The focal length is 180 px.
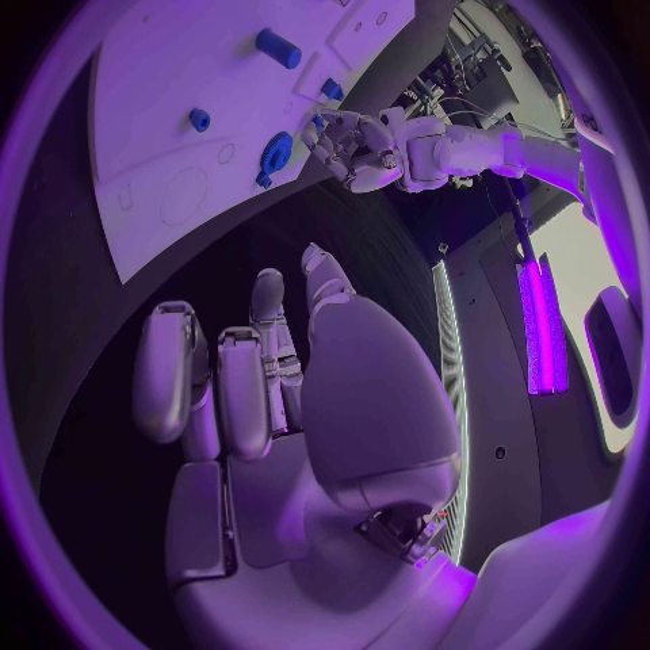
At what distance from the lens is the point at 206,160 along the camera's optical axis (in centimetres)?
14.3

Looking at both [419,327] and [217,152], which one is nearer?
[217,152]

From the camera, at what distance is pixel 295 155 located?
0.30 m

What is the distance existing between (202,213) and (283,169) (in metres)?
0.19

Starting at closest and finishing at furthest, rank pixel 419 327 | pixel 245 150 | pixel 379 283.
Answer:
1. pixel 245 150
2. pixel 379 283
3. pixel 419 327

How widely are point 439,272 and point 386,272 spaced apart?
2115mm

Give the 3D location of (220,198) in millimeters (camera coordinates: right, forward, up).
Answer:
(-140, 210, 142)

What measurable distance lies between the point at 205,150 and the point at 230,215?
7.02 inches

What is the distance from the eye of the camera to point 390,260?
169.9 cm

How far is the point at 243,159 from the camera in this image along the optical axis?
191 millimetres

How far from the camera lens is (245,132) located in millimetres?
157

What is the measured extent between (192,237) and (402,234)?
8.771 feet

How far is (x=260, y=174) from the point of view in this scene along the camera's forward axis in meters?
0.25

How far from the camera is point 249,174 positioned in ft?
0.75

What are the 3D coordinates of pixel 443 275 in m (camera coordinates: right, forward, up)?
(2.214, 2.781, 0.700)

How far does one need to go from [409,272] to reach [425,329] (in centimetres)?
58.1

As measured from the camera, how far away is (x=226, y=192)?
0.708 feet

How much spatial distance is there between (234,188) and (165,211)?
4.50 inches

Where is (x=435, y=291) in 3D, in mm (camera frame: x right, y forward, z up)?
(1979, 2739, 446)

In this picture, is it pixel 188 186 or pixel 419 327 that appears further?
pixel 419 327

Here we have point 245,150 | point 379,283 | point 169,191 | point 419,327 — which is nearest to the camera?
point 169,191

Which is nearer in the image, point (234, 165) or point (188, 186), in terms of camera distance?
point (188, 186)

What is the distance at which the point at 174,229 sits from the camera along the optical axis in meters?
0.17
